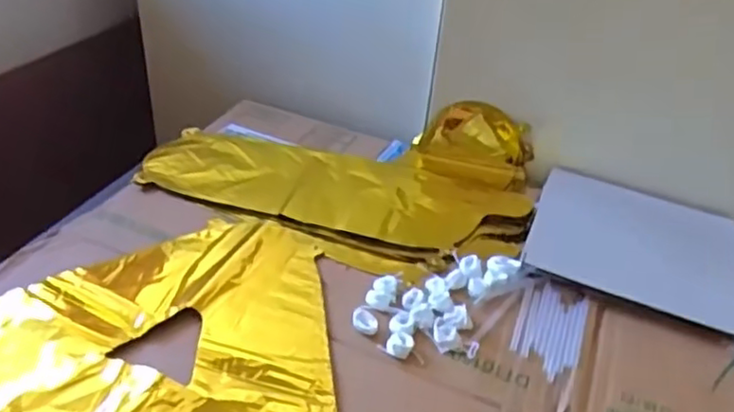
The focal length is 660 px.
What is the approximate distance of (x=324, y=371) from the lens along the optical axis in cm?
51.1

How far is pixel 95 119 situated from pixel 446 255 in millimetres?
861

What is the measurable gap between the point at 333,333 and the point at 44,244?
0.968 feet

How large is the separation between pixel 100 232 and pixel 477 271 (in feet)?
1.204

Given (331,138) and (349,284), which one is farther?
(331,138)

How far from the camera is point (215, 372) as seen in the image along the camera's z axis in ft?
1.637

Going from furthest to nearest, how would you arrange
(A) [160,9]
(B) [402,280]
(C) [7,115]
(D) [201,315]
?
(C) [7,115] > (A) [160,9] > (B) [402,280] > (D) [201,315]

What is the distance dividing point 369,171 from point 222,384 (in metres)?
0.327

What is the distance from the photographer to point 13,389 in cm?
47.5

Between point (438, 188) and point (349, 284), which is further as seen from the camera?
point (438, 188)

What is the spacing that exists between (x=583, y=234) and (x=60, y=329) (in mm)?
493

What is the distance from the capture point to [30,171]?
44.99 inches

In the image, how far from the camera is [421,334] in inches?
21.64

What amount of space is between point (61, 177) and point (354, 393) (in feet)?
2.995

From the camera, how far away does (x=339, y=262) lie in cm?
62.0

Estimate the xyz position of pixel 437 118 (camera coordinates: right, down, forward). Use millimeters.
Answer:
(83, -104, 781)

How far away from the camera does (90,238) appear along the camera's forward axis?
636mm

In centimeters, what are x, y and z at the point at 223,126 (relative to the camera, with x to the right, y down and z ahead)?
(-17.9, -10.0, 81.8)

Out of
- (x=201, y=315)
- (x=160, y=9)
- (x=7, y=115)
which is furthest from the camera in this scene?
(x=7, y=115)

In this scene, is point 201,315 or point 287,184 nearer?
point 201,315

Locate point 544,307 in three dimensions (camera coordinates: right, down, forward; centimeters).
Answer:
(15.8, 9.0, 59.2)

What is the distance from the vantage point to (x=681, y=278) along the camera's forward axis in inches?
24.84

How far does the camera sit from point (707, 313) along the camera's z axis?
594 mm
